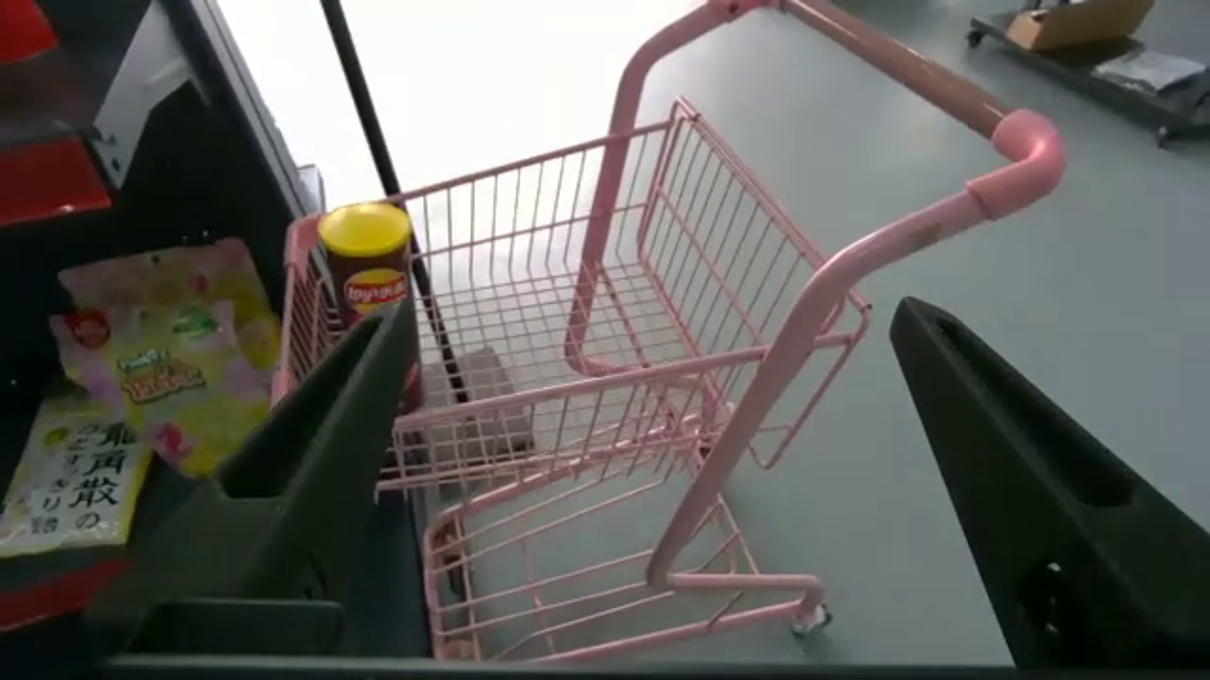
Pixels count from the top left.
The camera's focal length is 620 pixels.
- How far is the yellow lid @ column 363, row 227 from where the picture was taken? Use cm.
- 48.9 cm
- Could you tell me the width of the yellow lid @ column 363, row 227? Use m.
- 0.070 m
